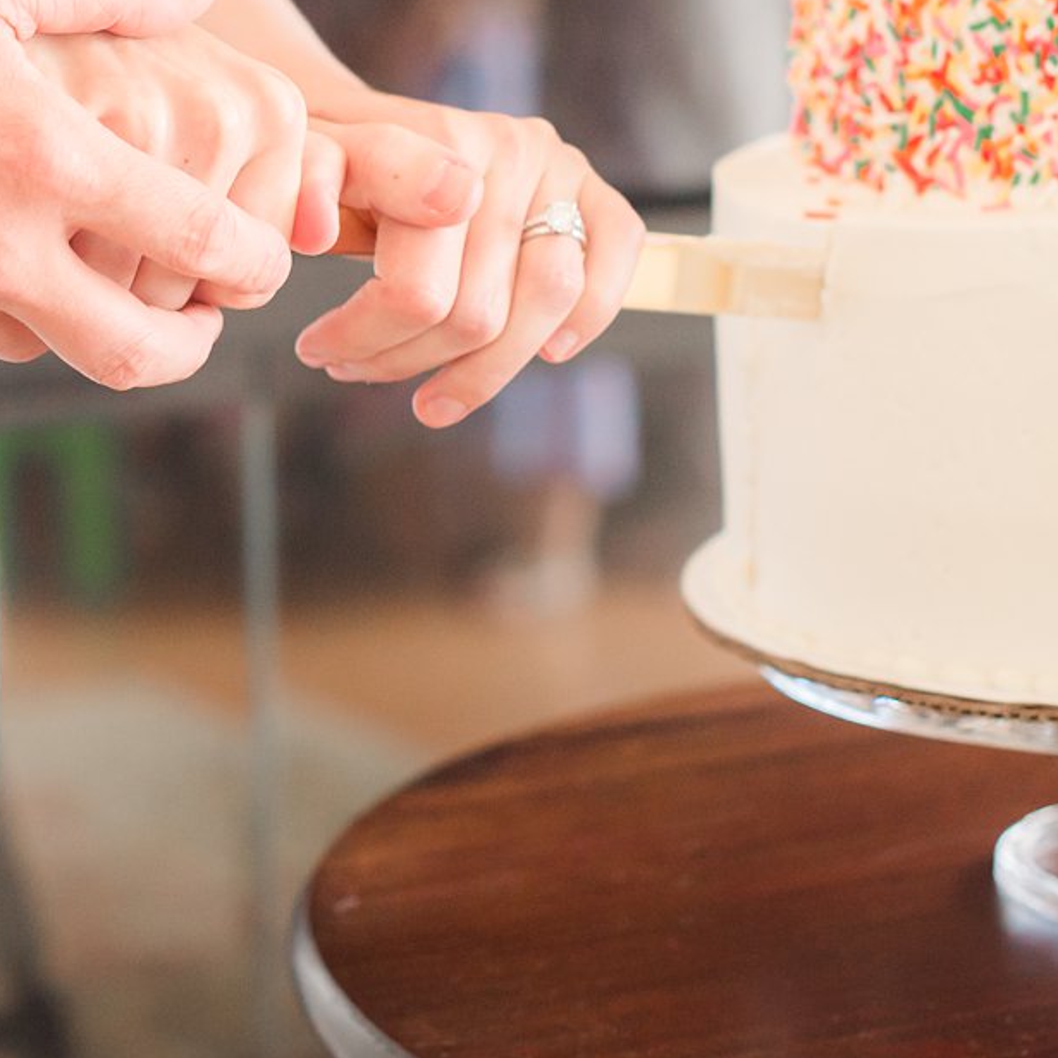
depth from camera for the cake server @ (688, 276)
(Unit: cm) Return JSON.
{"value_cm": 84.8}

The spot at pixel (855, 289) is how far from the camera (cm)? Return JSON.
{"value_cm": 85.1}

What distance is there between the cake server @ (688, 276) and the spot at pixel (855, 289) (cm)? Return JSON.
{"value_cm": 3.9}

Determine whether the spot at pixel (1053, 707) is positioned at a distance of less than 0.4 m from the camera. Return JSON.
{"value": false}

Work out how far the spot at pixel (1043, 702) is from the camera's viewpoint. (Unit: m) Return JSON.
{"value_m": 0.840}

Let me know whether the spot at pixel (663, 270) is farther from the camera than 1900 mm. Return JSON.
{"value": false}

